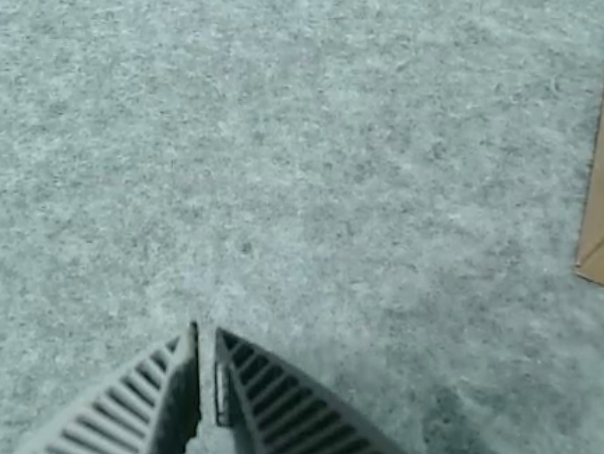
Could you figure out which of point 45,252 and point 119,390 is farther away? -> point 45,252
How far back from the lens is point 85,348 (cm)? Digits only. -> 21.2
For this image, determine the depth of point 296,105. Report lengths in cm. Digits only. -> 26.7
